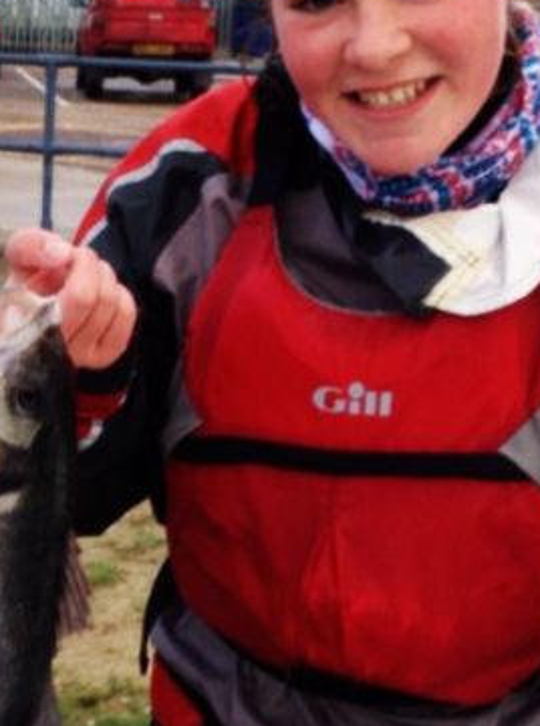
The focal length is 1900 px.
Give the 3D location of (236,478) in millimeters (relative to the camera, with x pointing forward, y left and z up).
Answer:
(1686, 29, -103)

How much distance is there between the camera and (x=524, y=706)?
1.75 m

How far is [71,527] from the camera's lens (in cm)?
155

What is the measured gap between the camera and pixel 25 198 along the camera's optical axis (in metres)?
15.9

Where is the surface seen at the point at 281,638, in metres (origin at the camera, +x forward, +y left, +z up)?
(1.71, -0.01, -0.25)

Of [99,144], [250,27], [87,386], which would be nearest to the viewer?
[87,386]

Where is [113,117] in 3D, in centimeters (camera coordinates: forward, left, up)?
(934, 76, 119)

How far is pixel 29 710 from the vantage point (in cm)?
159

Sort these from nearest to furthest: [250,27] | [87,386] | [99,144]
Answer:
[87,386], [250,27], [99,144]

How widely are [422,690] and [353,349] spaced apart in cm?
31

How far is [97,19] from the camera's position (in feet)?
14.9

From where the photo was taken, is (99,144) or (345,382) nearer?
(345,382)

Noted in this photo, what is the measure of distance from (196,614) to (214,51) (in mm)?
1904

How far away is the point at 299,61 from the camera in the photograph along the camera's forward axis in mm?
1609

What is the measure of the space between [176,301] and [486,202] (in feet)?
0.95

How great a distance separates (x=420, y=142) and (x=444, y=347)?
178 millimetres

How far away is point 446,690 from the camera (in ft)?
5.54

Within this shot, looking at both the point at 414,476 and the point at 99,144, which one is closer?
the point at 414,476

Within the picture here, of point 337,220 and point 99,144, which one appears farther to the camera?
point 99,144

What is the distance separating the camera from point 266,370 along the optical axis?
1667mm

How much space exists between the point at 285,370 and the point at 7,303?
0.33 m

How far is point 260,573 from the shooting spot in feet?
5.59

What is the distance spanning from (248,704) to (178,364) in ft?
1.07
